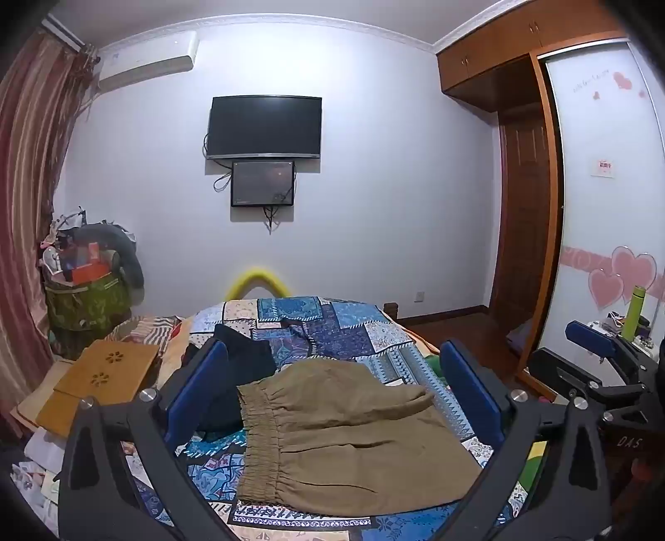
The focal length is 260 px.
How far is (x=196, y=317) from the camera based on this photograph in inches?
34.44

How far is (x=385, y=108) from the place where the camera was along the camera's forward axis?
5.305ft

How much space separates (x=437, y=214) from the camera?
1.916 m

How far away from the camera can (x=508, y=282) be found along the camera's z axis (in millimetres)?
1936

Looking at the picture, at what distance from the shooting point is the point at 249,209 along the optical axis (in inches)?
61.18

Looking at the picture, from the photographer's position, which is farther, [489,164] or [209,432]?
[489,164]

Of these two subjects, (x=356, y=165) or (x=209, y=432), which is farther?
(x=356, y=165)

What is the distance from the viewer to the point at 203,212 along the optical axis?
4.847 ft

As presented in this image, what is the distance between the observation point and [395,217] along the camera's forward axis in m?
1.824

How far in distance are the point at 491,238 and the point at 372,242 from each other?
131.1 centimetres

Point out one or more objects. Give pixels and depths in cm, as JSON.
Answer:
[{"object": "bed", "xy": [373, 337], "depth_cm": 81.2}]

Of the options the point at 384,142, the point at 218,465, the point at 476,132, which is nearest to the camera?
the point at 218,465

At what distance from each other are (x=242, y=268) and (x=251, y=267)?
6.0 cm

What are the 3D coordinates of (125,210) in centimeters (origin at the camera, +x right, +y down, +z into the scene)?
(-143.9, -39.0, 130.0)

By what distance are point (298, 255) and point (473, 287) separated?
66.39 inches

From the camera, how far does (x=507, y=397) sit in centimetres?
6.8

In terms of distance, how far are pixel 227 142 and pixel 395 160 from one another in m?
1.175

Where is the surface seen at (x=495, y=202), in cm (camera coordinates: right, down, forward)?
(155.4, -61.9, 204.9)
